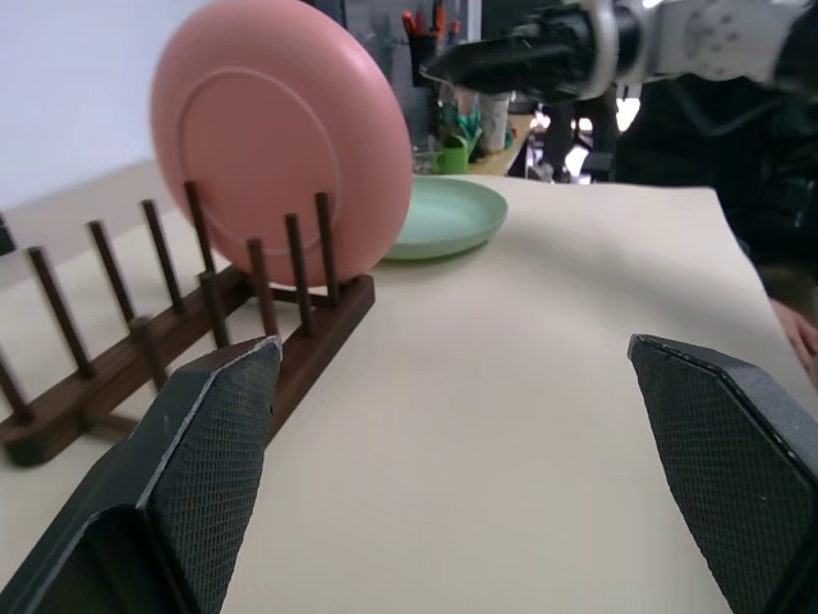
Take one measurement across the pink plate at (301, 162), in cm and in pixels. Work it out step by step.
Physical span ≈ 17.6 cm
Endpoints: (184, 25), (382, 256)
Span in pixels = √((382 − 184)² + (256 − 25)²) = 304 px
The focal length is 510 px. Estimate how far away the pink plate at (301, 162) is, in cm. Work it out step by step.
Depth = focal length × physical span / span in pixels = 510 × 17.6 / 304 = 29.5 cm
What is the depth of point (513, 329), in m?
0.34
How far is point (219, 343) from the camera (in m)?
0.23
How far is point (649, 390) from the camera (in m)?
0.09
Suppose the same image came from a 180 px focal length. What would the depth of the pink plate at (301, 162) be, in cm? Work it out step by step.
Depth = focal length × physical span / span in pixels = 180 × 17.6 / 304 = 10.4 cm
